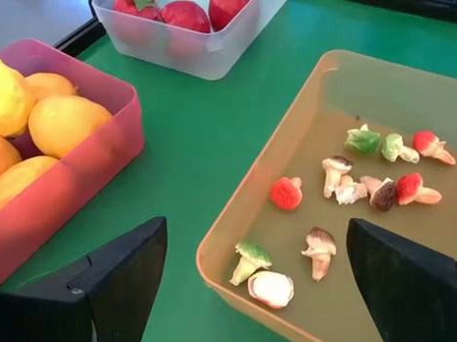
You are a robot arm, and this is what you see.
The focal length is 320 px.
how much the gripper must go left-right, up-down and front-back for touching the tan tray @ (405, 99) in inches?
6.5 inches to the right / 0.9 inches up / 8.4 inches forward
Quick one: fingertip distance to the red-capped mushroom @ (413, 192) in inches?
approx. 8.7 inches
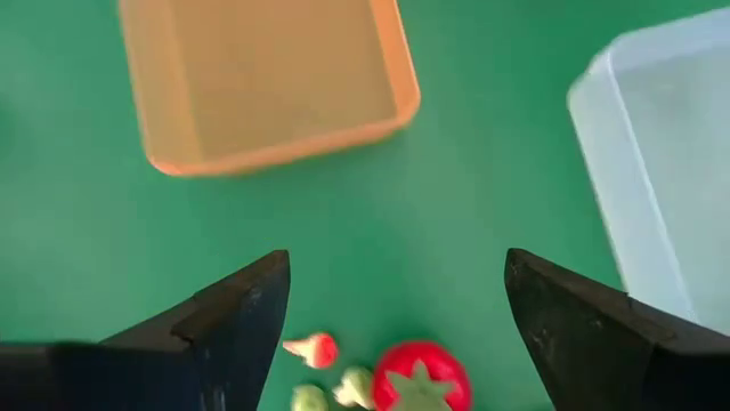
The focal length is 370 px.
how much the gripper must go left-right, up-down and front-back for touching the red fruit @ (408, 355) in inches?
0.8 inches to the right / 5.3 inches down / 4.3 inches forward
